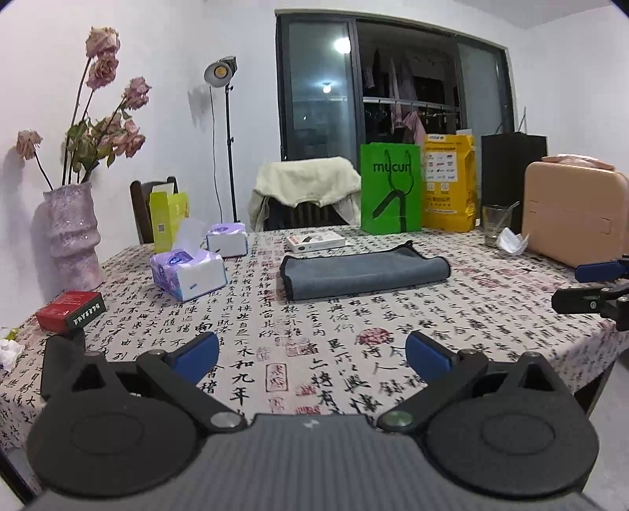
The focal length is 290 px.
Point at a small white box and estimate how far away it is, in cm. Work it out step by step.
Pixel: (315, 242)
Endpoints: (287, 244), (344, 239)
Size in the image = sqrt((344 - 287)^2 + (244 - 239)^2) = 57 px
Real size ≈ 14.5 cm
Distance from the camera = focal length * real size / size in the image = 290 * 14.5 / 57 = 73.8 cm
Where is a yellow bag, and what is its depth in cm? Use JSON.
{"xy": [448, 183], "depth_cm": 81.2}
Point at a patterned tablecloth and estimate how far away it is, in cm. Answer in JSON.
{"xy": [315, 354], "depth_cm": 32.1}
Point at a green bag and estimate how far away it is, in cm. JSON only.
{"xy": [391, 187], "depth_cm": 81.5}
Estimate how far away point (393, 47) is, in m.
2.85
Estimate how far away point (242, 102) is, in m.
1.85
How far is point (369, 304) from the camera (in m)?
0.43
